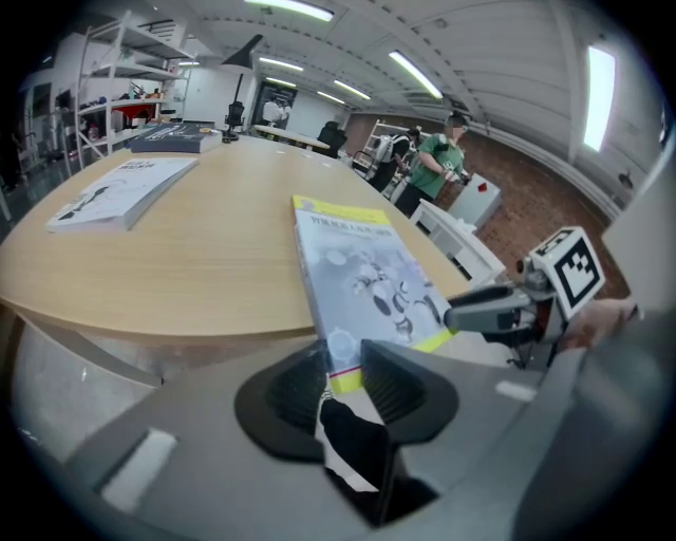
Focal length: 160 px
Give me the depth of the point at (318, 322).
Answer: 12.7 cm
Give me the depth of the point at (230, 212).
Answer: 18.6 cm
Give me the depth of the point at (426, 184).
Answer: 140.5 cm
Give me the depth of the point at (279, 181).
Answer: 31.9 cm
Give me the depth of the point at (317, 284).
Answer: 14.7 cm
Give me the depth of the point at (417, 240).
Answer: 38.9 cm
